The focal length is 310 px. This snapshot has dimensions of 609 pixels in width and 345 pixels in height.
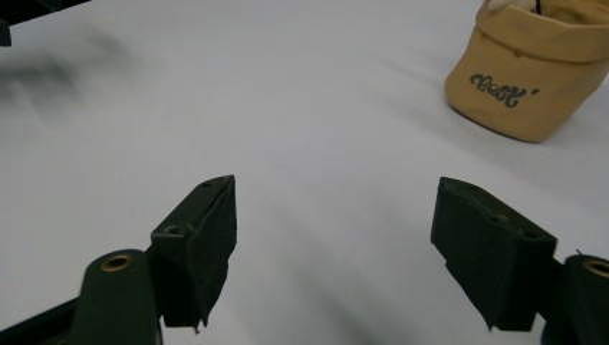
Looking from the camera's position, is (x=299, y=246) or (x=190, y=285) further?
(x=299, y=246)

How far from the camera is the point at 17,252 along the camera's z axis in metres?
0.192

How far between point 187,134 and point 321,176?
0.117 metres

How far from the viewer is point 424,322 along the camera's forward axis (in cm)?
14.0

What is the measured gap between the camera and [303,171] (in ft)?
0.679

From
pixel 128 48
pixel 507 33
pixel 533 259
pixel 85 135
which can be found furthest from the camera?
pixel 128 48

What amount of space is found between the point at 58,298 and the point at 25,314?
1.6 cm

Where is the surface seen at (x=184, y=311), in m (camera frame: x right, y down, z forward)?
(-0.027, 0.031, 0.069)

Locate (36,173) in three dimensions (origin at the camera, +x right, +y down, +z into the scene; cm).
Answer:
(-20.6, 0.1, 23.9)

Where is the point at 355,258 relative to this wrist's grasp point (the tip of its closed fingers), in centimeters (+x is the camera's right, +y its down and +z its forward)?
(1.8, 3.8, 5.1)

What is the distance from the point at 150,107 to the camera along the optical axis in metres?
0.278

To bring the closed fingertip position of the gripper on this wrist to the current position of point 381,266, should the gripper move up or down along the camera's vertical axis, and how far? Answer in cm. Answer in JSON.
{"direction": "down", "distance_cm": 4.2}

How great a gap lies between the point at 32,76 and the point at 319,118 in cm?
33.5

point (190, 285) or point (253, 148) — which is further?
point (253, 148)

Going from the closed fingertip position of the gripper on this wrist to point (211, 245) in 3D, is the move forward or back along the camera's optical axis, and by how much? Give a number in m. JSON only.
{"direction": "back", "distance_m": 0.035}

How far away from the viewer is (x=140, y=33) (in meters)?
0.387

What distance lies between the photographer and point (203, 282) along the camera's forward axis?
7.2 cm

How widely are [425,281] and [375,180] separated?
6.7 centimetres

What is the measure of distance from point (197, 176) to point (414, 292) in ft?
0.503

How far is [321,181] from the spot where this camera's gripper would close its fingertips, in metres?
0.088

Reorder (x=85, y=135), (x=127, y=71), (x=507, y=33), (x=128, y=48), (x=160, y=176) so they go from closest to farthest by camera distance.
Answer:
(x=507, y=33), (x=160, y=176), (x=85, y=135), (x=127, y=71), (x=128, y=48)

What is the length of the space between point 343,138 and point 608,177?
156mm

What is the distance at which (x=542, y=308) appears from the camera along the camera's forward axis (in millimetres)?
66

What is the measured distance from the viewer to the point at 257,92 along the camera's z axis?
10.75 inches

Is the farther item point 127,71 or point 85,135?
point 127,71

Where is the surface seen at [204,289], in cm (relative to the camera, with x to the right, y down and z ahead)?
(-2.3, 2.7, 7.3)

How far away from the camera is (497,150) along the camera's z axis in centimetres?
20.1
